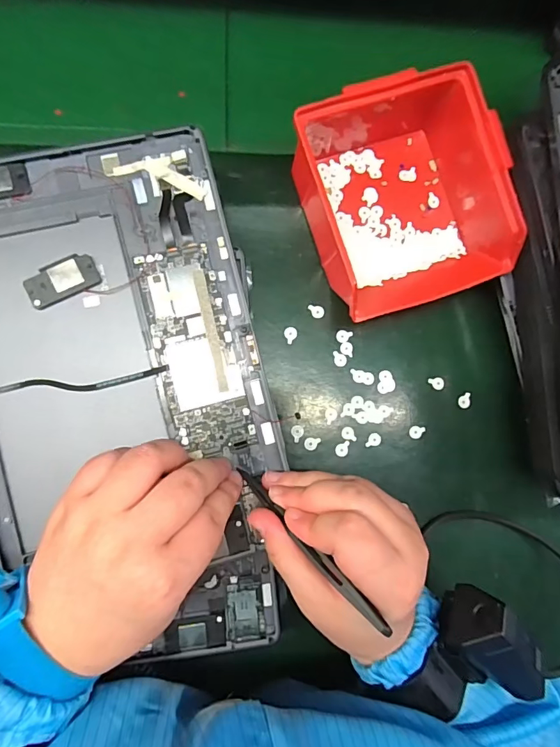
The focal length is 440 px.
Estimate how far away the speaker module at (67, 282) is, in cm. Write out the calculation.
Edges: (27, 295), (95, 264)
Actual size ~ 4.4 cm
Apparent size = sqrt((95 - 27)**2 + (295 - 264)**2) = 75 px
Distance = focal length * actual size / apparent size = 440 * 4.4 / 75 = 25.8 cm
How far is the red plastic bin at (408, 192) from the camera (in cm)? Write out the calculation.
Edges: (374, 78), (441, 298)
Actual size ~ 15.7 cm
Apparent size = sqrt((441 - 374)**2 + (298 - 78)**2) = 230 px
Distance = focal length * actual size / apparent size = 440 * 15.7 / 230 = 30.0 cm
